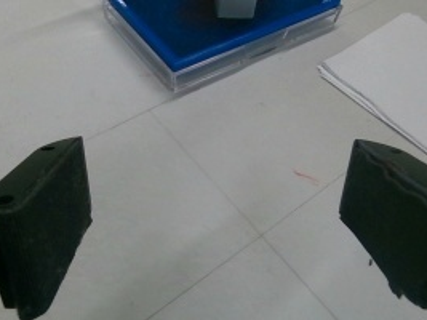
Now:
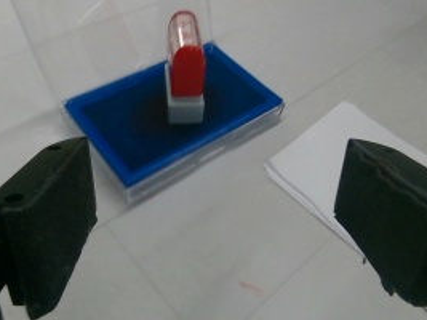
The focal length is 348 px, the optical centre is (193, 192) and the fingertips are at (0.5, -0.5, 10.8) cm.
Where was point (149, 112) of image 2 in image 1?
[197, 5]
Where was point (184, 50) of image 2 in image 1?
out of view
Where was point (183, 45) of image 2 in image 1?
out of view
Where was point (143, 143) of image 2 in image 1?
[190, 33]
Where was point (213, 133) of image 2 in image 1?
[264, 29]
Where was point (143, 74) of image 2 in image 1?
out of view
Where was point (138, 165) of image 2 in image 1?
[185, 53]
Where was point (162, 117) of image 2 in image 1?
[210, 10]
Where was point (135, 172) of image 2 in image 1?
[182, 57]
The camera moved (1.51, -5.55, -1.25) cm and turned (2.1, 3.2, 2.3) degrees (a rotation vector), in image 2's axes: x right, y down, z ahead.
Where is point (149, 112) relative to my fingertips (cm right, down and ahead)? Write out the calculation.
Match in image 1: (197, 5)
Lens distortion: small
Without the rotation = (197, 5) rotated by (-2.1, -3.2, -2.3) degrees = (171, 21)
Disparity in y = 21 - 112 = -91 px
Pixels from centre = 21 - 192 = -171 px
Depth = (focal length * move down - pixels from centre * move ahead) / disparity = (348 * (-5.55) - (-171) * (-1.25)) / (-91) = (-1931.4 - 213.75) / (-91) = -2145.15 / (-91) = 23.6 cm
Right of the camera = (x - centre x) * depth / focal length = (149 - 193) * 23.6 / 348 = -3.0 cm
Down from the camera = (y - centre y) * depth / focal length = (112 - 192) * 23.6 / 348 = -5.4 cm
From the fingertips = (right, down, depth) - fingertips = (-3.0, -5.4, 23.6) - (0.5, -0.5, 10.8) = (-3.5, -4.9, 12.8) cm
Between the fingers? no
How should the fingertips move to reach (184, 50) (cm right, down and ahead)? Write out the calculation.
Match in image 1: out of view, so can't triangulate
Depth: about 19.3 cm
Right of the camera = (x - centre x) * depth / focal length = (184 - 193) * 19.3 / 348 = -0.5 cm
Down from the camera = (y - centre y) * depth / focal length = (50 - 192) * 19.3 / 348 = -7.9 cm
From the fingertips = (right, down, depth) - fingertips = (-0.5, -7.9, 19.3) - (0.5, -0.5, 10.8) = (-1.0, -7.4, 8.5) cm
Between the fingers? no
